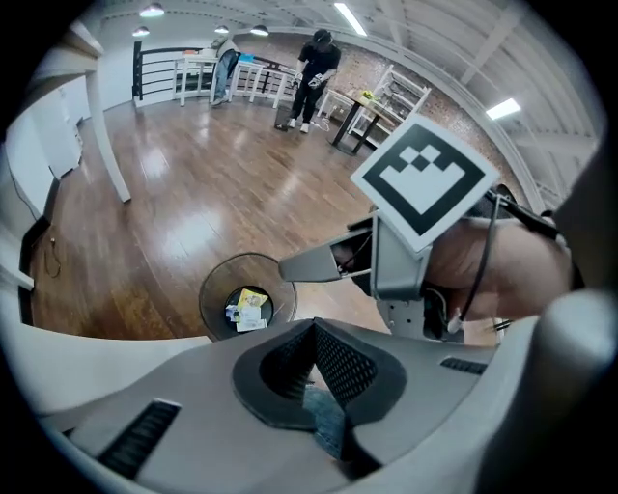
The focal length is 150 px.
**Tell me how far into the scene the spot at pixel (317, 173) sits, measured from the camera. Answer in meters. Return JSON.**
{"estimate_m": 1.272}

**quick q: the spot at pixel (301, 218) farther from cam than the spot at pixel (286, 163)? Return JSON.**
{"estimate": false}

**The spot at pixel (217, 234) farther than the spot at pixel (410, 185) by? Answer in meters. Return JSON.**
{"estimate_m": 0.540}

